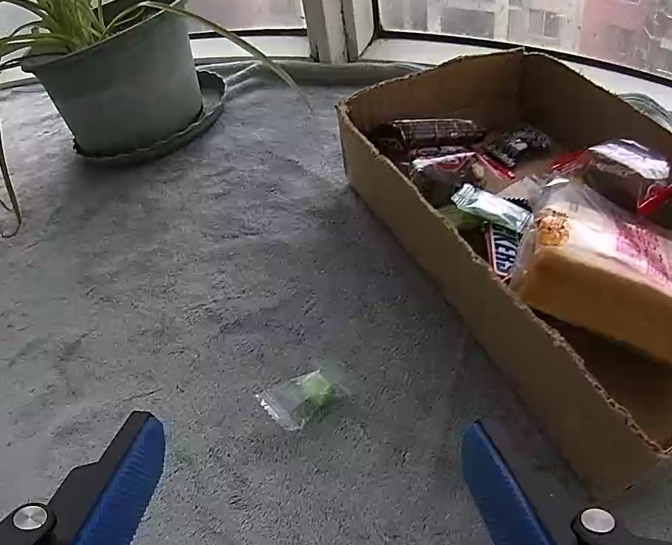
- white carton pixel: not found
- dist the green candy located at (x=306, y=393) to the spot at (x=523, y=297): 103mm
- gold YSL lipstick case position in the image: not visible
